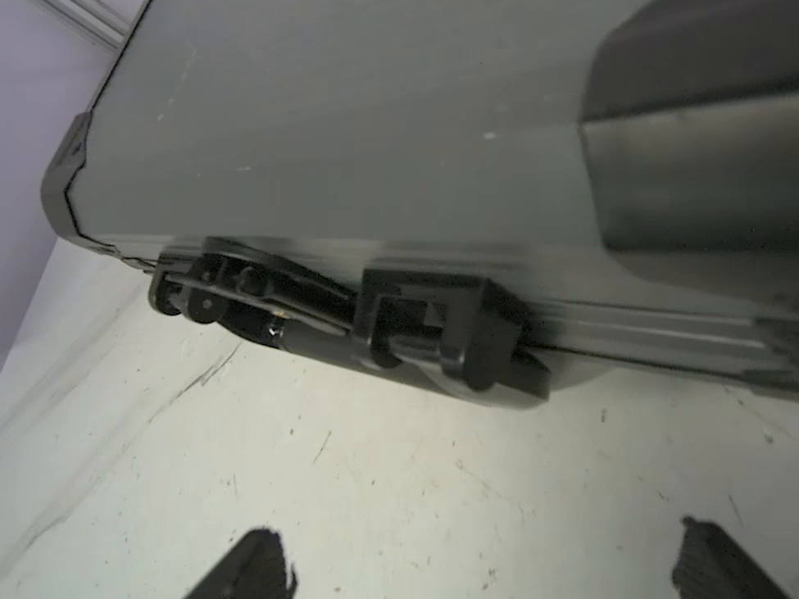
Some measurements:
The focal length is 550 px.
Across and up/down, how far is the latch at pixel 431,316 from where the TCP is pointing?
[1] left 10 millimetres and up 23 millimetres
[2] left 10 millimetres and down 23 millimetres
[1]

How far is it, along the gripper's heading, from the fingertips to the latch at pixel 431,316?
[1] 23 millimetres
[2] 35 millimetres
[2]

